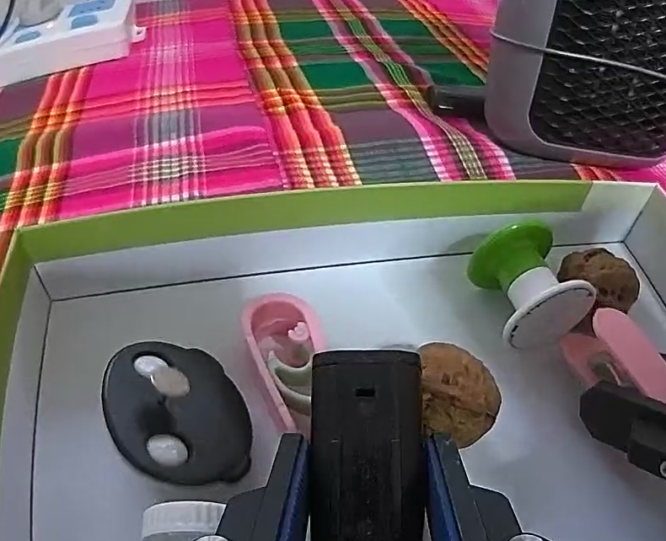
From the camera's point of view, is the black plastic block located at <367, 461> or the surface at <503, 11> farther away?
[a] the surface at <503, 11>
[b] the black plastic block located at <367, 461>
[a]
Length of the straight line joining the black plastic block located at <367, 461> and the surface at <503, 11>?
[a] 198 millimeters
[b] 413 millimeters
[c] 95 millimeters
[a]
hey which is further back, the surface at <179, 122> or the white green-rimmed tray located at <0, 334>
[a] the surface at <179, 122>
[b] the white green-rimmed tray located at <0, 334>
[a]
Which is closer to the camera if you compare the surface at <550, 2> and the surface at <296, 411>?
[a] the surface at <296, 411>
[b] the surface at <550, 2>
[a]
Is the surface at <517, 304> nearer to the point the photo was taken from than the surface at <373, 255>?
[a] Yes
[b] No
[a]
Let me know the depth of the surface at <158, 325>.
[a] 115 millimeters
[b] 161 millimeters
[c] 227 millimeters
[b]
